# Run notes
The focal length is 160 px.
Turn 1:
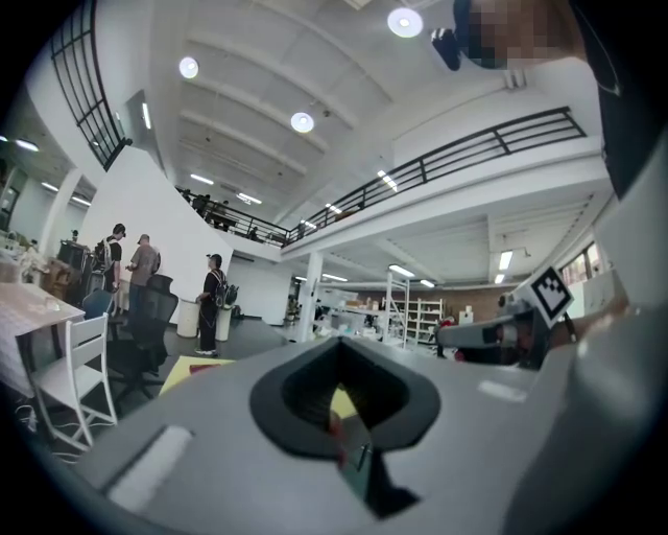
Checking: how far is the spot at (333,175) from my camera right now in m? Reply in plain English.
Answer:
Looking through the camera, the spot at (333,175) is about 4.53 metres away.
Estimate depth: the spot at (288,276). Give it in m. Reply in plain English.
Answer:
The camera sees the spot at (288,276) at a depth of 6.88 metres.
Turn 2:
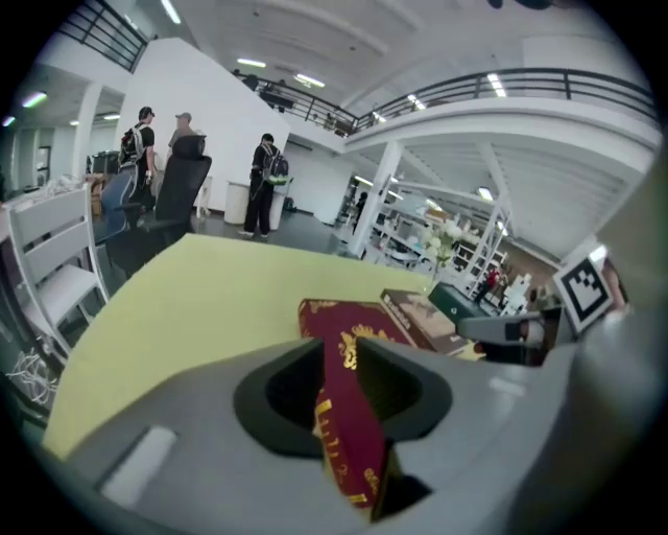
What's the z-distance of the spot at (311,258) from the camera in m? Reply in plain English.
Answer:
The distance between the camera and the spot at (311,258) comes out to 0.56 metres.
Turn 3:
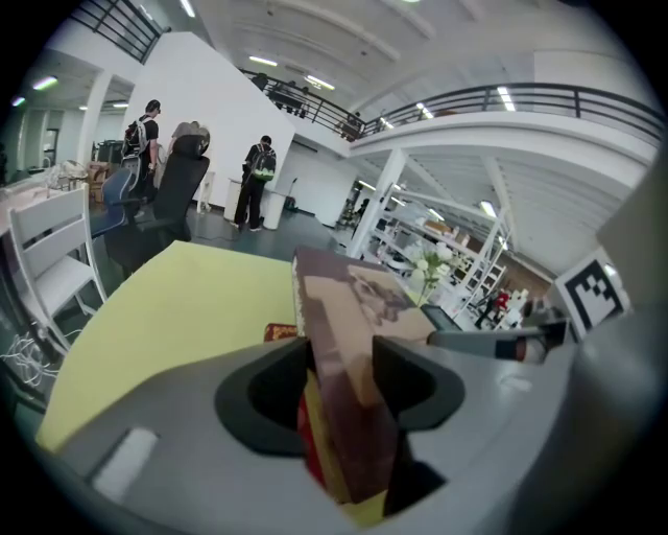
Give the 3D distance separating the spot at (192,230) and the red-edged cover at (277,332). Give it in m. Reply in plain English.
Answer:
Taking depth into account, the spot at (192,230) and the red-edged cover at (277,332) are 2.45 metres apart.
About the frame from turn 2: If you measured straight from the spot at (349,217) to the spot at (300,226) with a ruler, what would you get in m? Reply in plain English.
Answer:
The spot at (349,217) and the spot at (300,226) are 3.29 metres apart.
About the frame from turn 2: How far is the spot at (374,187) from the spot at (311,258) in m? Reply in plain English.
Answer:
Going straight from the spot at (374,187) to the spot at (311,258) covers 2.73 metres.
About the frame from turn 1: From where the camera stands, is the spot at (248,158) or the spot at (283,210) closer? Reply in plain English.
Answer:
When the spot at (248,158) and the spot at (283,210) are compared by distance to the camera, the closer is the spot at (248,158).
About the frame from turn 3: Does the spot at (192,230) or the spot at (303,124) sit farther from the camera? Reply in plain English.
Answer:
As for the spot at (192,230) and the spot at (303,124), the farther away is the spot at (303,124).
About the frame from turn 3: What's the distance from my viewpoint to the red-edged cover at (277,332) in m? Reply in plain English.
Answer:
The red-edged cover at (277,332) lies at roughly 0.25 metres from the camera.
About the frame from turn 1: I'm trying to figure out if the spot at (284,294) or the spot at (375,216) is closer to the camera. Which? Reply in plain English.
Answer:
Of the spot at (284,294) and the spot at (375,216), nearest the camera position is the spot at (375,216).
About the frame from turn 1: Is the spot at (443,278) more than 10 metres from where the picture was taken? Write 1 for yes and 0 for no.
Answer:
0
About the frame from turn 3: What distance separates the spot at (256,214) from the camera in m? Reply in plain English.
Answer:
The range from the camera to the spot at (256,214) is 2.49 metres.
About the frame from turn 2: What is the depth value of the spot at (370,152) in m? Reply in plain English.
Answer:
The spot at (370,152) appears at a camera distance of 3.97 metres.
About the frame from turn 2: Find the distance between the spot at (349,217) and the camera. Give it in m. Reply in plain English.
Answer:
Looking through the camera, the spot at (349,217) is about 6.62 metres away.
